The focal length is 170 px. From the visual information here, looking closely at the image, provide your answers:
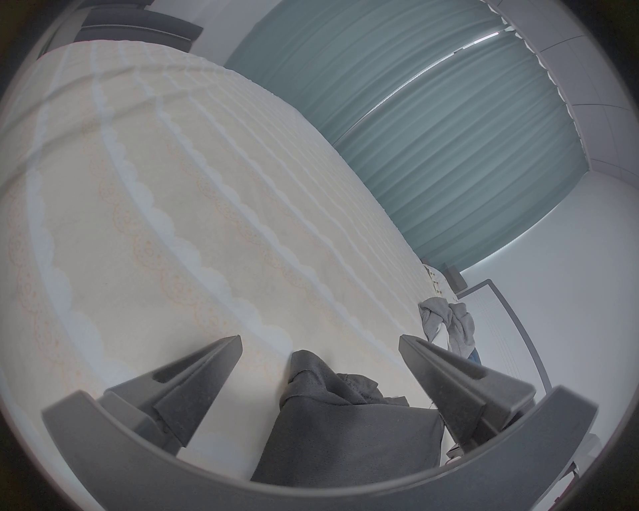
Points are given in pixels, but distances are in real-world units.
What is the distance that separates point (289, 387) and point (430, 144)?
162.5cm

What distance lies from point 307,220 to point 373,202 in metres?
0.83

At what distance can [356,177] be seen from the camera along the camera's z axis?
973 millimetres

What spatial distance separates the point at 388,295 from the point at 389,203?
1290 millimetres

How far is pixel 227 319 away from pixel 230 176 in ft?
0.48

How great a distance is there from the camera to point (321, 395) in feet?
0.28

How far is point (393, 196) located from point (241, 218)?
1.48 m

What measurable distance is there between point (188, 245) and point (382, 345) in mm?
241

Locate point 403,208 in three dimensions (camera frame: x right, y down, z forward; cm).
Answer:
(73.1, -41.1, 137.3)

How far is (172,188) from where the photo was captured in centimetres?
10.5

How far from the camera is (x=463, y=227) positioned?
125.8 cm

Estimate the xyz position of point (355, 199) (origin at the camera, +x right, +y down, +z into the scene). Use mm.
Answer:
(119, -186, 550)

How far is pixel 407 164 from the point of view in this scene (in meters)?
1.20

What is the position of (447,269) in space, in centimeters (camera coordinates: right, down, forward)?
(129.7, 13.8, 149.8)

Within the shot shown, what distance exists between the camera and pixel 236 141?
0.666 feet

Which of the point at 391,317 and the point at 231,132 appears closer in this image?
the point at 231,132

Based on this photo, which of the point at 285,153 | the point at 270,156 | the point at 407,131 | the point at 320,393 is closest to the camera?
the point at 320,393

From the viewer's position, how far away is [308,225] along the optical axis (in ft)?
0.75

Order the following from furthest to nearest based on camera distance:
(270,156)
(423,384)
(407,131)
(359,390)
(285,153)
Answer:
(407,131) > (285,153) > (270,156) > (359,390) > (423,384)

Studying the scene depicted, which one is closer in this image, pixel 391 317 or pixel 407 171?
pixel 391 317

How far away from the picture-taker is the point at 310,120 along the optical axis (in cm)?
124.7

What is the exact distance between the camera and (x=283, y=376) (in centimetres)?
10.0
